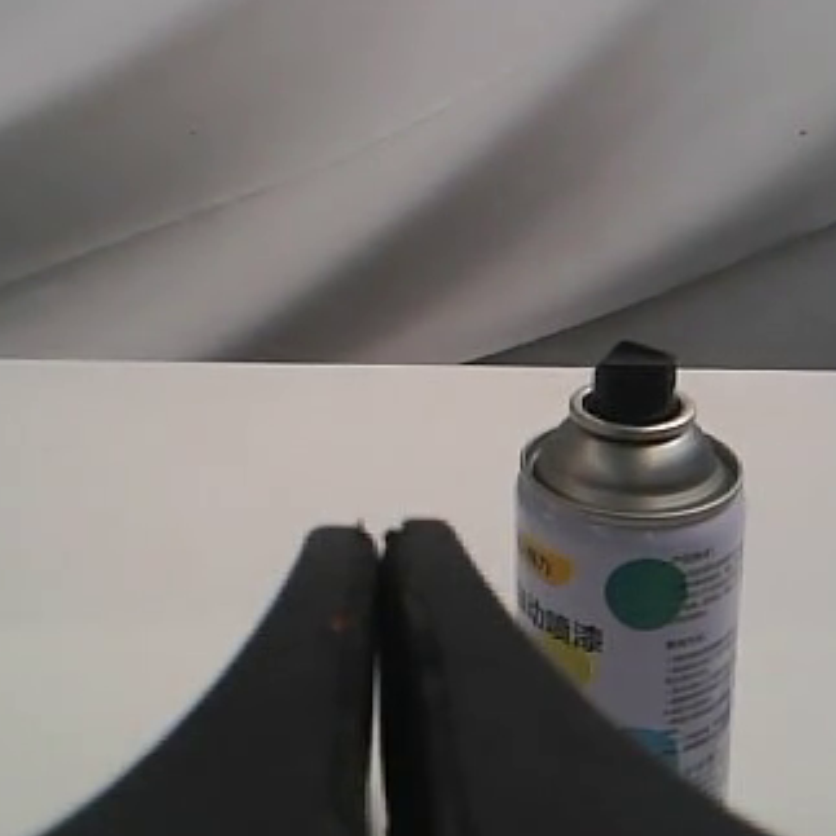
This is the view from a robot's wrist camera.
### Grasp planning: width of the nozzle at (632, 381)?
A: 0.02 m B: 0.03 m C: 0.06 m D: 0.11 m
A

### how far is the spray can at (632, 591) from the nozzle at (632, 381) in real life
A: 0.03 m B: 0.07 m C: 0.05 m D: 0.02 m
C

